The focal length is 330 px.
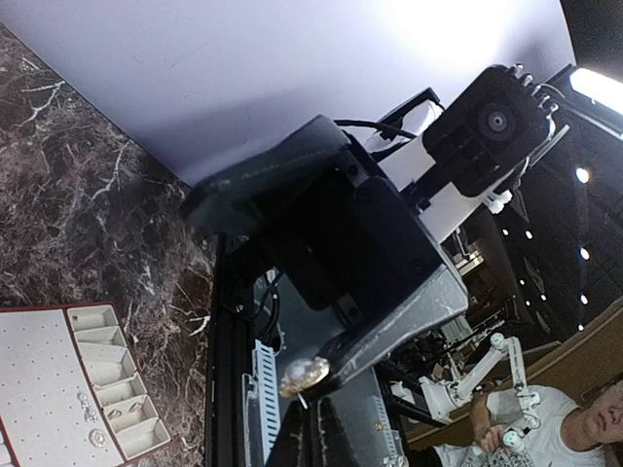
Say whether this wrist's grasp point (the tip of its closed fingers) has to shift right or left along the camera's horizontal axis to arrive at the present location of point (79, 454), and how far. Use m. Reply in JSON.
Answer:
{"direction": "left", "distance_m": 0.175}

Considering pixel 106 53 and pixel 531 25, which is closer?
pixel 106 53

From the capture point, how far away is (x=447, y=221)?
200 mm

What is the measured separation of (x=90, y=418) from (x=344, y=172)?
0.876 ft

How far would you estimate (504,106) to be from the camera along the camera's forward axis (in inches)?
4.10

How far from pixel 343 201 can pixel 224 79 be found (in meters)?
0.528

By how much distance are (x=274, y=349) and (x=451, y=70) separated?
646 mm

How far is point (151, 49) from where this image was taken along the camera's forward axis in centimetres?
51.0

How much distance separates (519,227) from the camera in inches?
169.04

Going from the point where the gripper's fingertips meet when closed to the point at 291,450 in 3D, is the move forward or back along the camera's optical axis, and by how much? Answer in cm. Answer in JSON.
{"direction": "back", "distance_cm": 2.8}

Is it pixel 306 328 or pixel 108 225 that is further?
pixel 306 328

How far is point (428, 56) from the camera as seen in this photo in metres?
0.579

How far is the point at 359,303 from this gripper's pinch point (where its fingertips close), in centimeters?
6.8

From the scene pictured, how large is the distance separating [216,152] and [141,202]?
0.234 metres

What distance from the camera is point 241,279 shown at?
543mm

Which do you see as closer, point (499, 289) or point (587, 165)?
point (587, 165)

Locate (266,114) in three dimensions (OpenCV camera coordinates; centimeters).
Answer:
(-7.2, -23.6, 62.3)

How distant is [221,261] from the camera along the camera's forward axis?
55.2 centimetres

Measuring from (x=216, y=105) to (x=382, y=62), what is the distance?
13.10 inches

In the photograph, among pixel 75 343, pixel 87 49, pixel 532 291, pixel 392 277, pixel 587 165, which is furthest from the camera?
pixel 532 291

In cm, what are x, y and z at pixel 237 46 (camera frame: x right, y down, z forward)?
(-12.1, -34.5, 53.5)

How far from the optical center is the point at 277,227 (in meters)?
0.163

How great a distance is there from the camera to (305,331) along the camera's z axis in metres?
0.642

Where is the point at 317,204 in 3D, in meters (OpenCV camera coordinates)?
(0.007, -0.014, 0.158)

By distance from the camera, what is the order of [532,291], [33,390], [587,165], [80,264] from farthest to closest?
[532,291], [587,165], [80,264], [33,390]

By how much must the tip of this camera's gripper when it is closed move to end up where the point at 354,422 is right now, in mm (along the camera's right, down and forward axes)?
(96, 302, 471)
